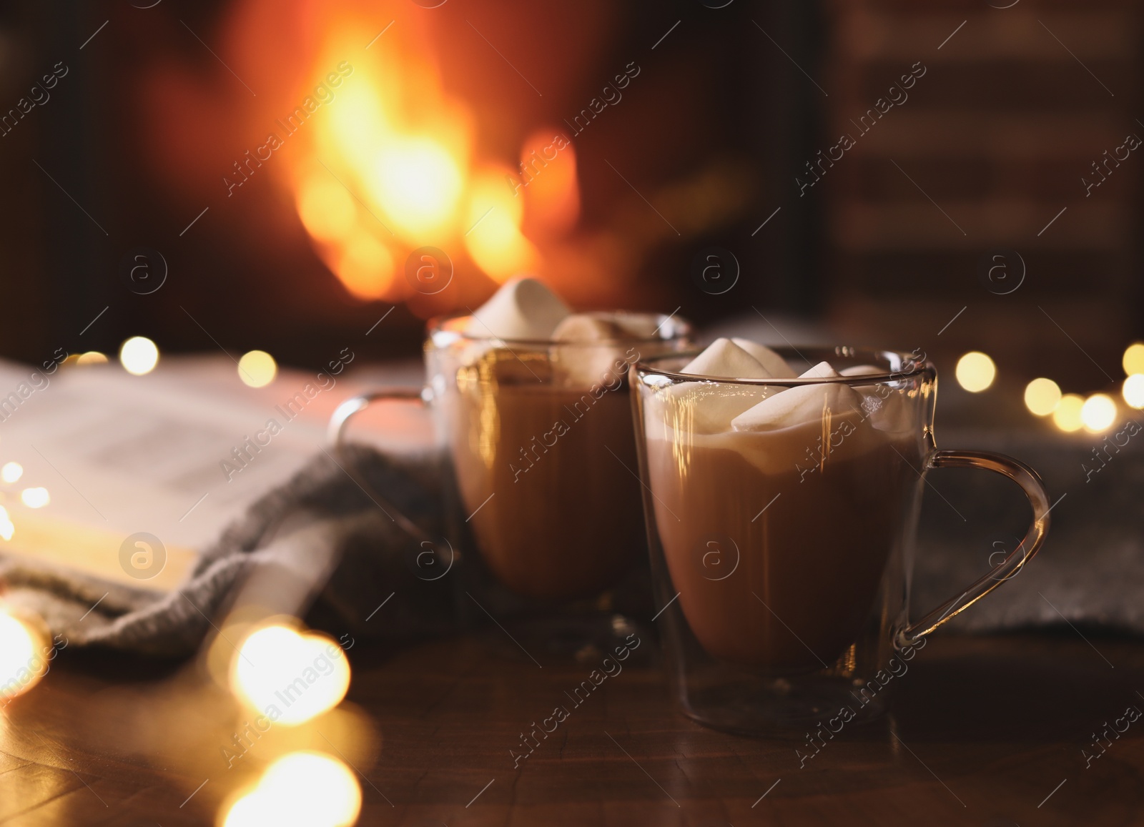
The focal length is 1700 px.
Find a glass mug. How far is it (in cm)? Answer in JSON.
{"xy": [795, 533], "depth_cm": 44.6}
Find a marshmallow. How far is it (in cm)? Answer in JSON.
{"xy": [801, 404], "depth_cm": 43.6}
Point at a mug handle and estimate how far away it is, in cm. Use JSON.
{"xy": [1009, 560], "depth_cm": 44.8}
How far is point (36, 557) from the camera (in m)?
0.52
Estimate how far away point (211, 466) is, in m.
0.57
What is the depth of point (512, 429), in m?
0.51
